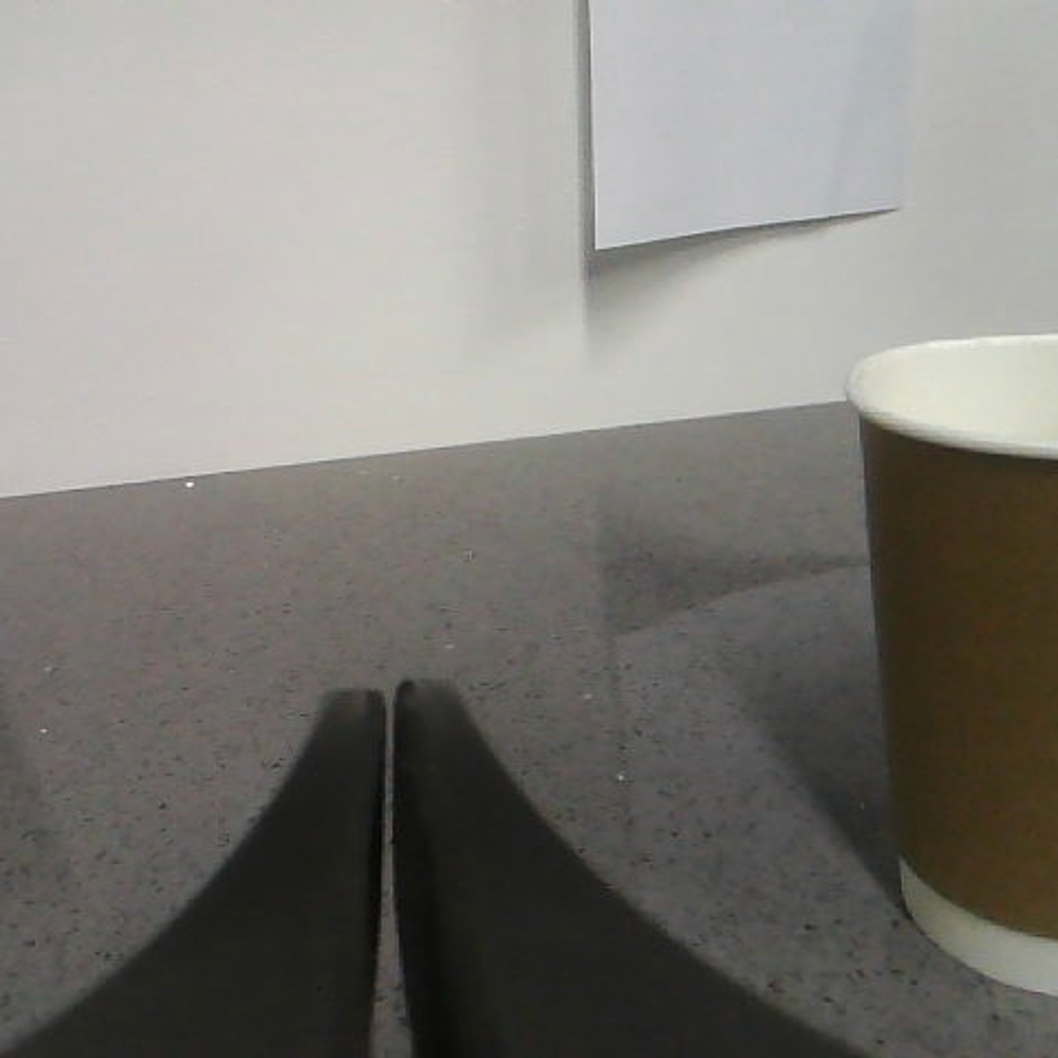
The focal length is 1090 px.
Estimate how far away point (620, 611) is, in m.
0.425
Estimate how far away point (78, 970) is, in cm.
26.5
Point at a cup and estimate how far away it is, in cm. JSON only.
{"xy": [995, 660], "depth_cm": 21.7}
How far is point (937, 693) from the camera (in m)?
0.233
